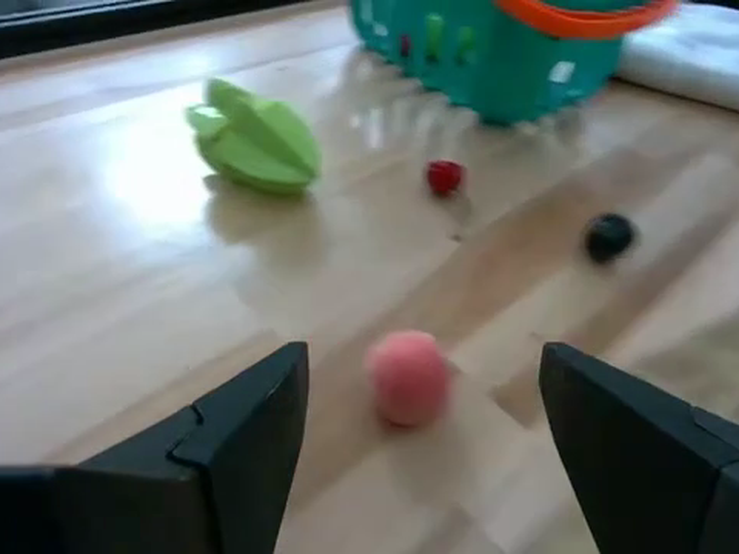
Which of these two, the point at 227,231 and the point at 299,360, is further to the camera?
the point at 227,231

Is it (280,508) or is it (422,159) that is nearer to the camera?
(280,508)

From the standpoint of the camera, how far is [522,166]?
0.31 meters

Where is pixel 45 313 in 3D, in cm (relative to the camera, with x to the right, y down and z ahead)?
(-13.3, 1.5, 20.8)

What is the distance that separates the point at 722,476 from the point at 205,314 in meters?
0.19

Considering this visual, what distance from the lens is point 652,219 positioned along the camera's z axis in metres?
0.28

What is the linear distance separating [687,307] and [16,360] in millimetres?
293

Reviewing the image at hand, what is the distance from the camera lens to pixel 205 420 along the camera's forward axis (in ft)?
0.23

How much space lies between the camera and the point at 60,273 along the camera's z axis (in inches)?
8.77

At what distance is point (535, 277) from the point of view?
24.2 centimetres

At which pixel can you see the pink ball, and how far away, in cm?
(410,377), 16.8 cm

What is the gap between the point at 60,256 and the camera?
0.754ft

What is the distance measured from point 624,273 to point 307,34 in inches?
12.64

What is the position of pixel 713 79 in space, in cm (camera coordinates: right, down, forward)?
(26.8, -15.4, 37.4)

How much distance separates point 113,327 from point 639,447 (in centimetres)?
19.7

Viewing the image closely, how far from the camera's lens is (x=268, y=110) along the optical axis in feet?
0.83

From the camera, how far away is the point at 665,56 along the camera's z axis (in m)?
0.39

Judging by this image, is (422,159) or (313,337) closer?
(313,337)
